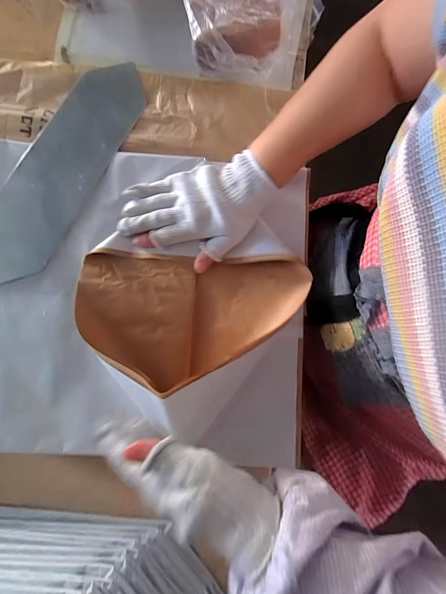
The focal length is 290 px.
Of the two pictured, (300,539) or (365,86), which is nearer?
(300,539)

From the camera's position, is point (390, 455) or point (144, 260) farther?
point (390, 455)

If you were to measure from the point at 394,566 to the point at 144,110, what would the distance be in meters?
0.516

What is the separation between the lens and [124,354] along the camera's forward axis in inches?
13.01

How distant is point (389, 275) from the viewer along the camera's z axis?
24.3cm

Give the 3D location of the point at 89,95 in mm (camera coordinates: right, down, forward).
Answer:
(-182, -279, 351)

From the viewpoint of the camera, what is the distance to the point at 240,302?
13.88 inches

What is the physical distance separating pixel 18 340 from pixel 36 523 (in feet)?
0.634

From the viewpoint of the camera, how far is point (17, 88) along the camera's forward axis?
1.168 ft

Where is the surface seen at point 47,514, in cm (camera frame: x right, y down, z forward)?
(-19.3, 23.1, 34.5)

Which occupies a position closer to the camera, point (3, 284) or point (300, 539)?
point (300, 539)

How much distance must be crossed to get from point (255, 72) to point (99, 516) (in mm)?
572

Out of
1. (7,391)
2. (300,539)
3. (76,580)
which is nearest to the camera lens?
(300,539)

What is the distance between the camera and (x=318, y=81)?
0.278 meters

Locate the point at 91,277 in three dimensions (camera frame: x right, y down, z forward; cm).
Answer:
(-15.8, -2.9, 33.7)

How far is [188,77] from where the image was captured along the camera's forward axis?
1.209 feet

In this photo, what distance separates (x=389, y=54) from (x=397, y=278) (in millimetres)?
224

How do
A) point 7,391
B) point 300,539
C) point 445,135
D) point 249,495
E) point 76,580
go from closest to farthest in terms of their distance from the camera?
point 445,135 → point 300,539 → point 249,495 → point 76,580 → point 7,391

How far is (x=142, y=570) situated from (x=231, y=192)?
38.5 cm

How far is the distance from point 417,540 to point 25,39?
2.372ft

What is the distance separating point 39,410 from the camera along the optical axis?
1.081 feet

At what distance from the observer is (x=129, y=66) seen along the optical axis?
1.189 ft

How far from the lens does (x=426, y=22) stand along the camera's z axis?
23.1 centimetres
